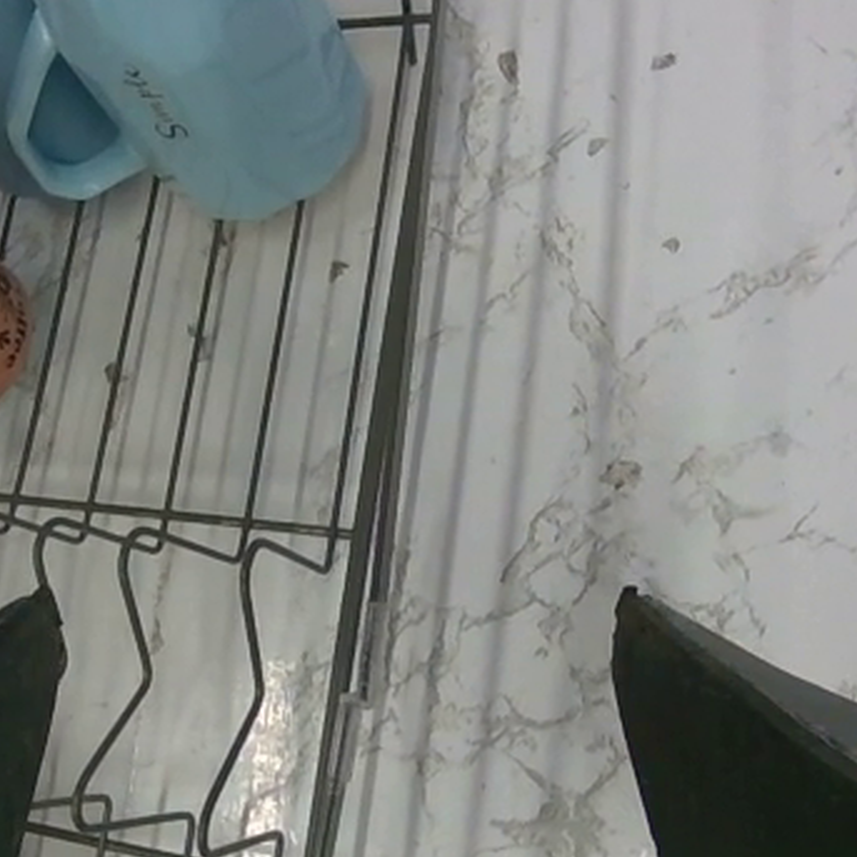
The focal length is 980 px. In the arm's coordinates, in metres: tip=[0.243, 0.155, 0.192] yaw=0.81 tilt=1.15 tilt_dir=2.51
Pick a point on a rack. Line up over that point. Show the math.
Rack: pixel (191, 463)
Spot straight below the gripper: (487, 689)
Error right in the picture ≈ -0.105 m
Error up in the picture ≈ 0.084 m
Picture right, in the arm's axes = (cos(yaw), sin(yaw)) = (cos(0.81), sin(0.81)) = (0.689, 0.724)
Picture up, in the arm's axes = (-sin(yaw), cos(yaw)) = (-0.724, 0.689)
Move = error right × picture right + error up × picture up = -0.105 × (0.689, 0.724) + 0.084 × (-0.724, 0.689) = (-0.133, -0.018) m
Target = tip + move = (0.243, 0.155) + (-0.133, -0.018) = (0.110, 0.137) m
Length of the move = √((-0.133)² + (-0.018)²) = 0.134 m
Lined up already (within 0.02 m)? 0.134 ≥ 0.02, so no
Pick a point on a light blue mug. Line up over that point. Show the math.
Light blue mug: pixel (181, 1)
Spot straight below the gripper: (487, 689)
Error right in the picture ≈ -0.057 m
Error up in the picture ≈ 0.173 m
Picture right, in the arm's axes = (cos(yaw), sin(yaw)) = (cos(0.81), sin(0.81)) = (0.689, 0.724)
Picture up, in the arm's axes = (-sin(yaw), cos(yaw)) = (-0.724, 0.689)
Move = error right × picture right + error up × picture up = -0.057 × (0.689, 0.724) + 0.173 × (-0.724, 0.689) = (-0.165, 0.078) m
Target = tip + move = (0.243, 0.155) + (-0.165, 0.078) = (0.078, 0.233) m
Length of the move = √((-0.165)² + 0.078²) = 0.183 m
Lined up already (within 0.02 m)? 0.183 ≥ 0.02, so no
